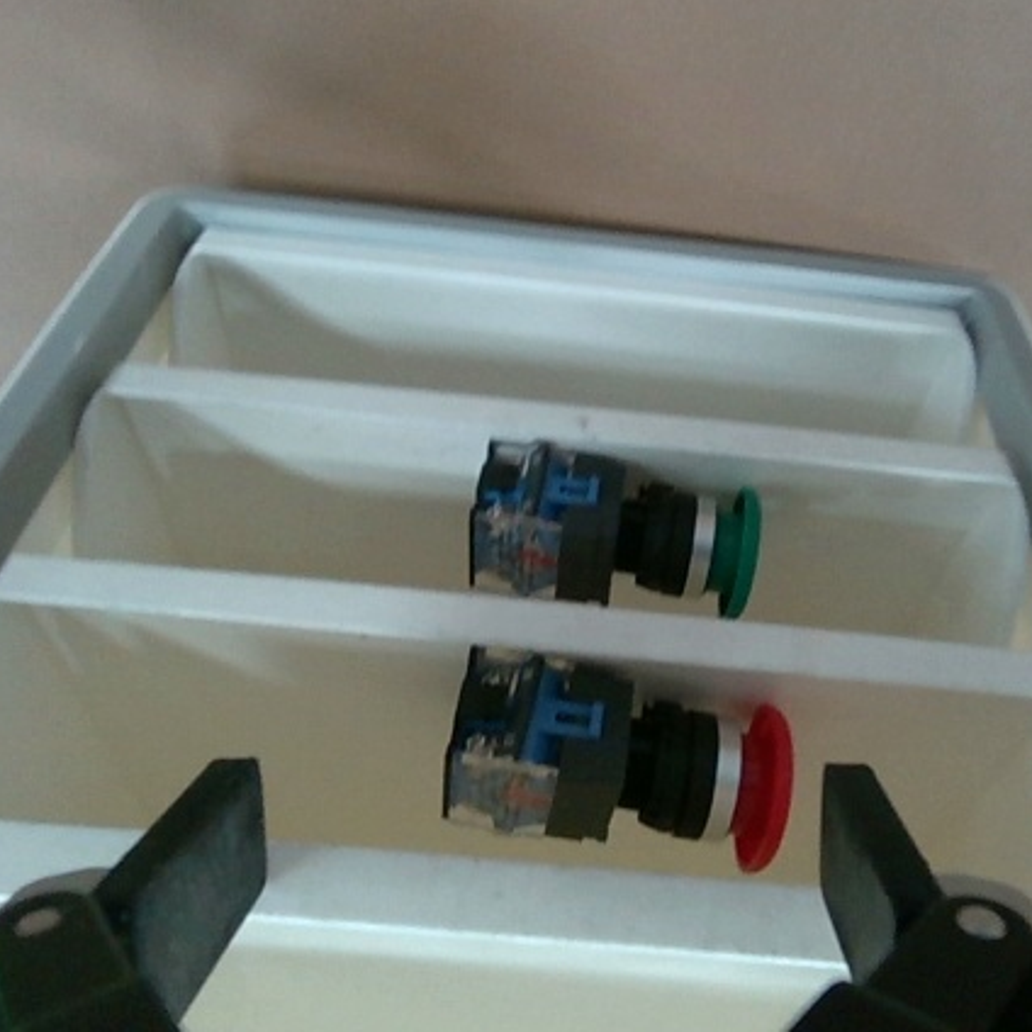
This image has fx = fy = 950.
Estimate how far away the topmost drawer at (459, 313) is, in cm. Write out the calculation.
Actual size ≈ 25.4 cm
Opposite edges: (177, 285), (974, 365)
Apparent size = √((974 - 177)² + (365 - 285)²) = 801 px
Depth = focal length · actual size / apparent size = 950 · 25.4 / 801 = 30.1 cm
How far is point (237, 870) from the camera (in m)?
0.140
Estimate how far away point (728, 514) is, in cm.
25.9
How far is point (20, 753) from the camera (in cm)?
21.4
